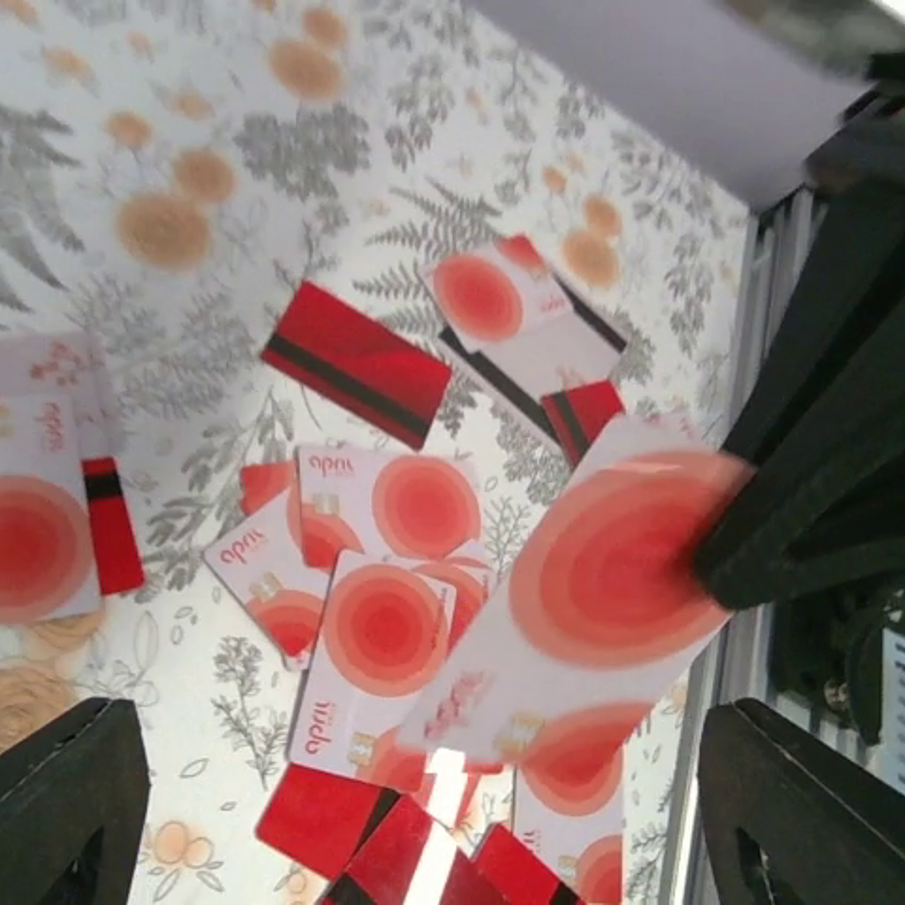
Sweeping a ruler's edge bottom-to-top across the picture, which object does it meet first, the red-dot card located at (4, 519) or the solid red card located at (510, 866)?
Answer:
the solid red card
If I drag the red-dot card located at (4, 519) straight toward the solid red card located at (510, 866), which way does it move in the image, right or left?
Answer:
right
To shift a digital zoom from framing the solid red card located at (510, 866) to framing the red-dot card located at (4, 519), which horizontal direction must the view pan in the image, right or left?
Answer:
left
